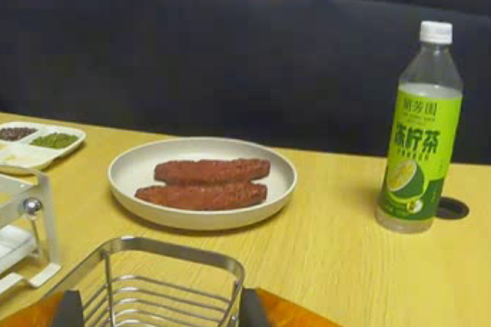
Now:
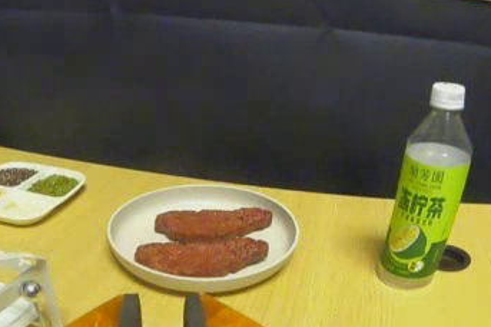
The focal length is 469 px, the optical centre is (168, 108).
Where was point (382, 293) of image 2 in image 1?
[383, 236]
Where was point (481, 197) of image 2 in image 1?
[476, 159]
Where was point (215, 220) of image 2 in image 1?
[214, 168]
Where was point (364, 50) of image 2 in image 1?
[357, 16]
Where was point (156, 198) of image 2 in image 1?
[156, 148]
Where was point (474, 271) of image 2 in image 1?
[474, 221]
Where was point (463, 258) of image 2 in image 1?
[461, 209]
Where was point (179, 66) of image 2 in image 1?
[179, 31]
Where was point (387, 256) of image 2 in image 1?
[385, 198]
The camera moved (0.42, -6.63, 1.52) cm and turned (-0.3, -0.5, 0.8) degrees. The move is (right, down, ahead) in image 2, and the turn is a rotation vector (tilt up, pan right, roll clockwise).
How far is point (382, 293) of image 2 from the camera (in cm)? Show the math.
Match in image 1: (383, 236)
Lens distortion: too large to triangulate
Depth ≈ 36.2 cm
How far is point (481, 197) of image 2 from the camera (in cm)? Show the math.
Match in image 1: (476, 159)
Lens distortion: too large to triangulate
Depth ≈ 60.9 cm
